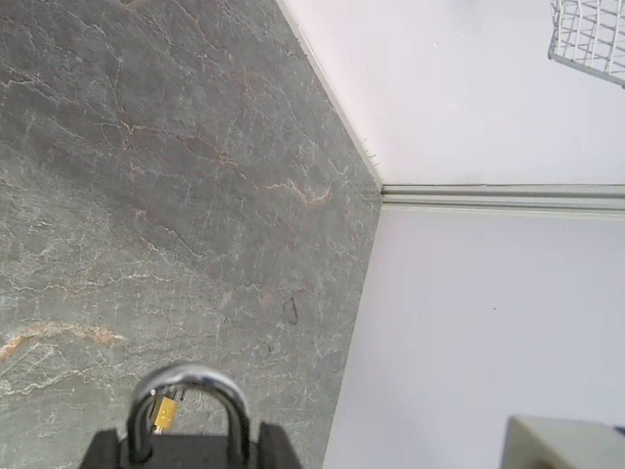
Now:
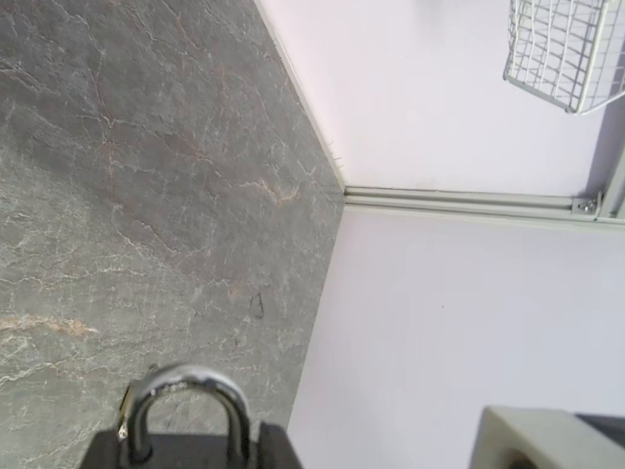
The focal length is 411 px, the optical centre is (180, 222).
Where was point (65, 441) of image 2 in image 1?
hidden
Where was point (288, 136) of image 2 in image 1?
[317, 135]
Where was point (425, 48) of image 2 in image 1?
[461, 34]
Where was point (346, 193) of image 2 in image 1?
[384, 192]
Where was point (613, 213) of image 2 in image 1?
out of view
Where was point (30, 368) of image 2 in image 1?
[57, 375]
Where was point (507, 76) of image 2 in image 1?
[552, 55]
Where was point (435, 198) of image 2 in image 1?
[481, 192]
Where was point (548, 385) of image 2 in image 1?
[621, 393]
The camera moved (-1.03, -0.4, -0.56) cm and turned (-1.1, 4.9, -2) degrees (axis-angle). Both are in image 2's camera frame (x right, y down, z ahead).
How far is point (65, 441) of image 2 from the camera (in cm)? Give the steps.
Match in image 1: hidden, so can't triangulate
Estimated depth ≈ 34.5 cm
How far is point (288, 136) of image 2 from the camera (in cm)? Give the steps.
Match in image 1: (317, 135)
Lens distortion: small
Corrected for the turn = (317, 135) rotated by (1.1, -4.9, 2) degrees = (282, 133)
Parallax in x = 282 - 288 = -6 px, too small to triangulate
Estimated depth ≈ 61.3 cm
